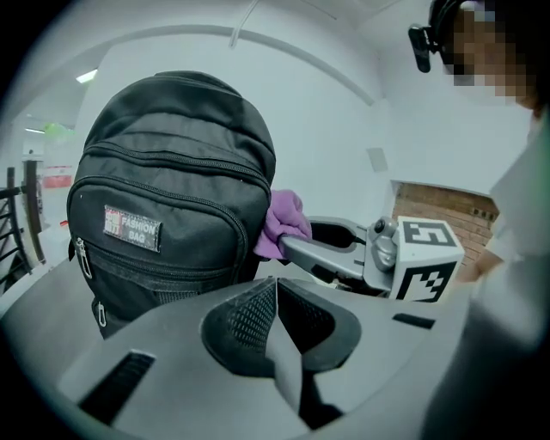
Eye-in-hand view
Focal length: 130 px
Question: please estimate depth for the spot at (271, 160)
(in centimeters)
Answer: approximately 15.9 centimeters

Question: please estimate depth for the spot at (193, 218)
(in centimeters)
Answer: approximately 9.2 centimeters

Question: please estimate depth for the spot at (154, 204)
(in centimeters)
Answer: approximately 8.1 centimeters

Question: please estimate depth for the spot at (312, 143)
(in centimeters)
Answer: approximately 75.2 centimeters

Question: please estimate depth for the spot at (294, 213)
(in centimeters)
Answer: approximately 14.8 centimeters

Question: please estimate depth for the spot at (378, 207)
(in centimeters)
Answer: approximately 100.7 centimeters

